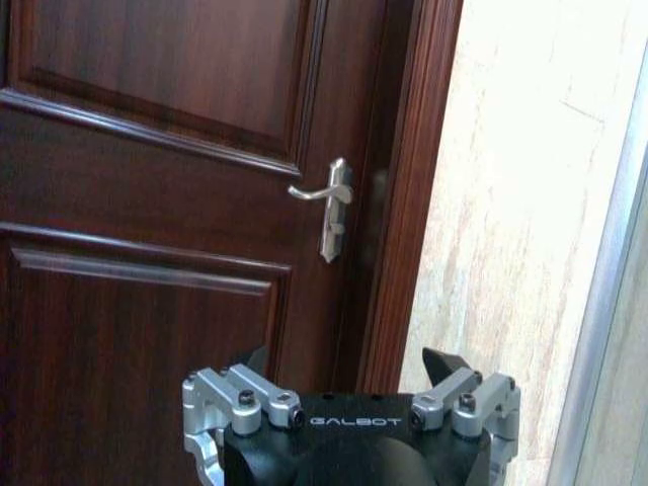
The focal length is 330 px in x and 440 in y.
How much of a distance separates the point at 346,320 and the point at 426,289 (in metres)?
0.15

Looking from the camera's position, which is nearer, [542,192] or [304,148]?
[304,148]

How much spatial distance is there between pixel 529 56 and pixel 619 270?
0.43m

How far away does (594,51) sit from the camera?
653mm

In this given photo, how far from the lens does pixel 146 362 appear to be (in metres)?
0.53

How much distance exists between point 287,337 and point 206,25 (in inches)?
16.14

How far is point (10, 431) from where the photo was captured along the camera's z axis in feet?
1.59

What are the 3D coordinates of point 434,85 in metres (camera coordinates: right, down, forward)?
(0.166, -0.191, 0.519)

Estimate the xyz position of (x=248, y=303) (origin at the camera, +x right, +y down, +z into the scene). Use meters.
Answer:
(-0.143, 0.074, 0.577)

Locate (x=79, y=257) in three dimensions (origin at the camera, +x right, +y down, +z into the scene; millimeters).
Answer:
(-370, 12, 482)

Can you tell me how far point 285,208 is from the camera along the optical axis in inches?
22.68

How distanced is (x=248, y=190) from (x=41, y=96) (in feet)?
0.95

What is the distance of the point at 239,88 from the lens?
0.53m

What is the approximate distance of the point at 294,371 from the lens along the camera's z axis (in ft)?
2.04

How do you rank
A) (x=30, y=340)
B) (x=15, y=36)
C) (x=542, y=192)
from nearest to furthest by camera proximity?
1. (x=15, y=36)
2. (x=30, y=340)
3. (x=542, y=192)

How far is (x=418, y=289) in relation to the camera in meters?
0.58

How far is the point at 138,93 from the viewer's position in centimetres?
48.1

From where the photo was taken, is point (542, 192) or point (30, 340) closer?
point (30, 340)

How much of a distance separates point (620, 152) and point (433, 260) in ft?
1.65

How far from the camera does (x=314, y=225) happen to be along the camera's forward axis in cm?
59.7

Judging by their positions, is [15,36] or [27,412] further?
[27,412]

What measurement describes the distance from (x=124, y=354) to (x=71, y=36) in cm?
35.3

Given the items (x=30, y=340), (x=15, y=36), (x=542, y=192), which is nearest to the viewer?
(x=15, y=36)
